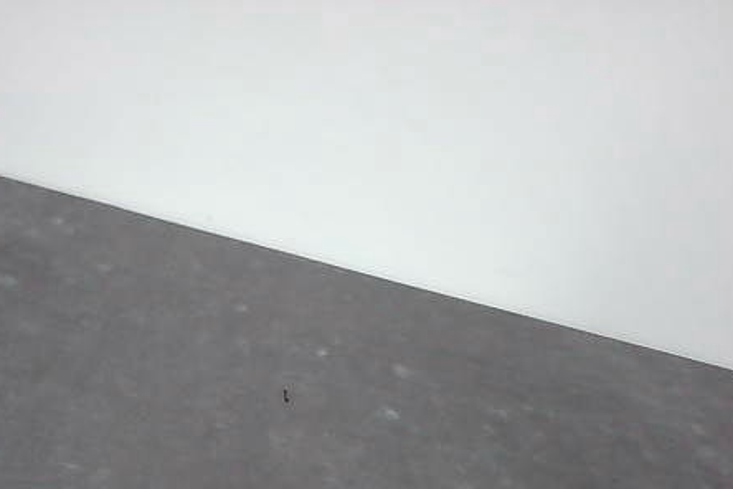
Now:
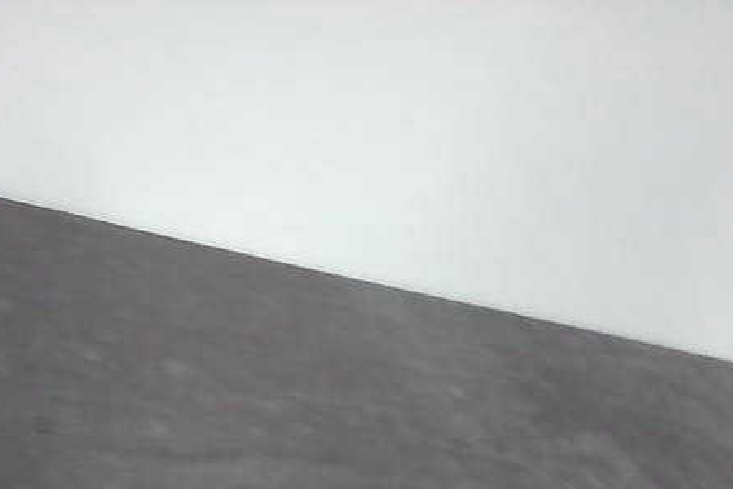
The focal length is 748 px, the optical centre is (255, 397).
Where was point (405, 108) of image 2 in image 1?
[628, 148]
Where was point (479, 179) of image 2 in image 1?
[706, 222]
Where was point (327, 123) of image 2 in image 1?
[548, 164]
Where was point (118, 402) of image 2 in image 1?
[352, 389]
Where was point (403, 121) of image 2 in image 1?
[626, 161]
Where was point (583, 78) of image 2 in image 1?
out of view
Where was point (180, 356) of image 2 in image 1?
[406, 363]
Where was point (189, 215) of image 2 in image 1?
[403, 257]
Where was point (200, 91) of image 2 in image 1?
[426, 135]
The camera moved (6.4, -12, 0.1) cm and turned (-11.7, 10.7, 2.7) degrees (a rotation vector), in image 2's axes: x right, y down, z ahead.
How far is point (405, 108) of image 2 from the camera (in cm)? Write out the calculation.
Match in image 1: (628, 148)
Lens distortion: small
Corrected for the turn = (628, 148) rotated by (11.7, -10.7, -2.7) degrees = (477, -26)
Parallax in y = -26 − 108 = -134 px
Pixels from centre = -26 − 397 = -423 px
Depth = (focal length × move down − pixels from centre × move ahead) ÷ parallax = (748 × (-12) − (-423) × 0.1) ÷ (-134) = (-8976 − (-42.3)) ÷ (-134) = -8933.7 ÷ (-134) = 66.7 cm
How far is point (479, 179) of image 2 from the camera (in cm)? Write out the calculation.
Match in image 1: (706, 222)
Lens distortion: small
Corrected for the turn = (706, 222) rotated by (11.7, -10.7, -2.7) degrees = (545, 56)
Parallax in y = 56 − 179 = -123 px
Pixels from centre = 56 − 397 = -341 px
Depth = (focal length × move down − pixels from centre × move ahead) ÷ parallax = (748 × (-12) − (-341) × 0.1) ÷ (-123) = (-8976 − (-34.1)) ÷ (-123) = -8941.9 ÷ (-123) = 72.7 cm
